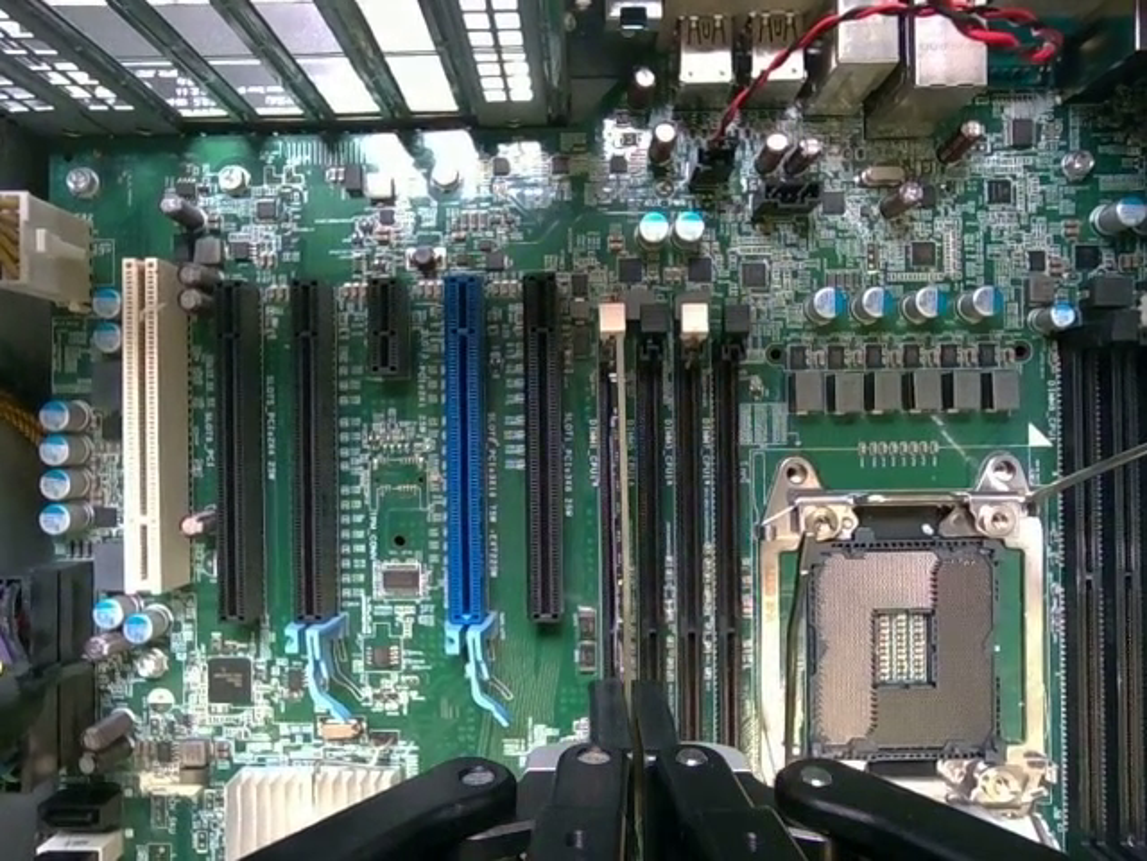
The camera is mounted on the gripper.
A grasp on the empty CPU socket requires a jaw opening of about 0.05 m.
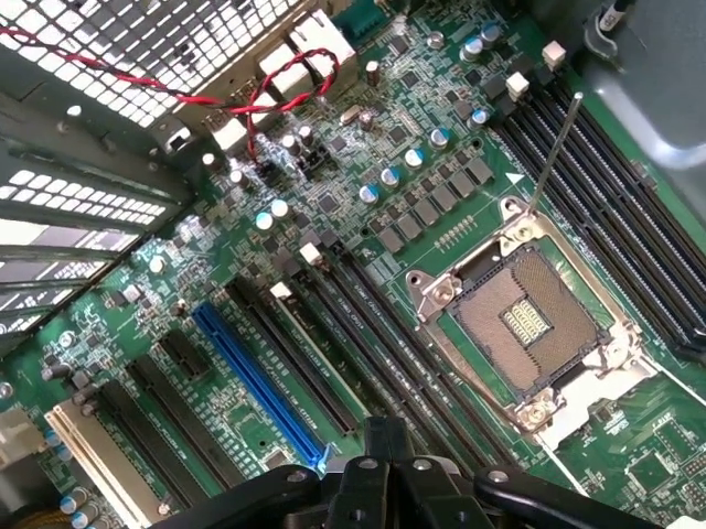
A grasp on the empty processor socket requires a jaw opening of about 0.05 m.
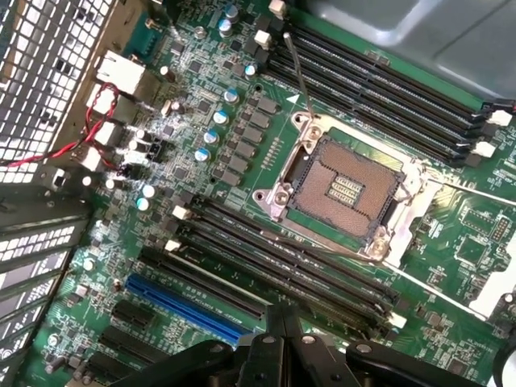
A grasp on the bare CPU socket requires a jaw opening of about 0.06 m.
